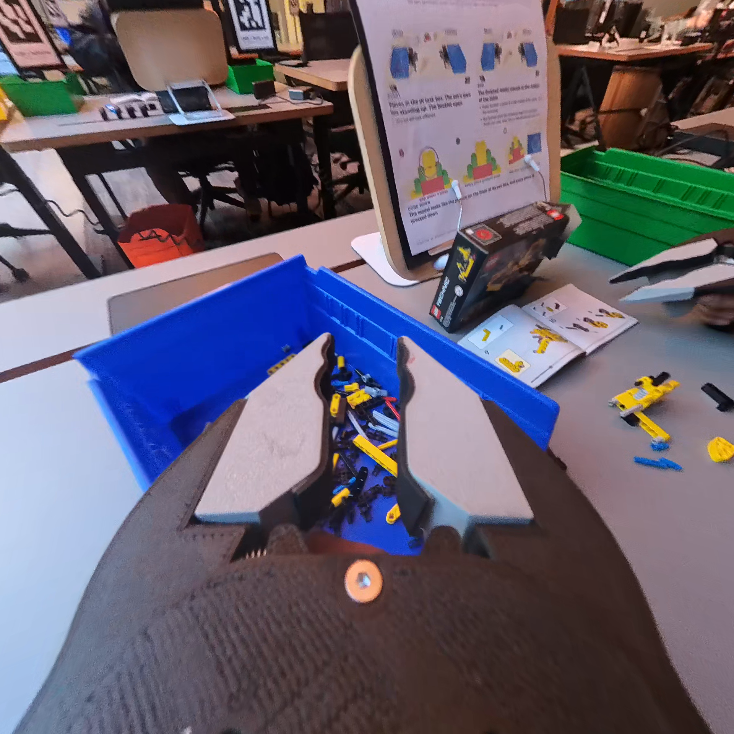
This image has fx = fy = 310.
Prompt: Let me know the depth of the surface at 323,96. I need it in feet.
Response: 4.9 ft

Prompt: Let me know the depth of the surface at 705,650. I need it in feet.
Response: 0.7 ft

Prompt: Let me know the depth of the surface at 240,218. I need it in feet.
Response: 7.2 ft

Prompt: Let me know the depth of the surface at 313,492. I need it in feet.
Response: 0.2 ft

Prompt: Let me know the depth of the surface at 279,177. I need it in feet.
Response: 6.4 ft

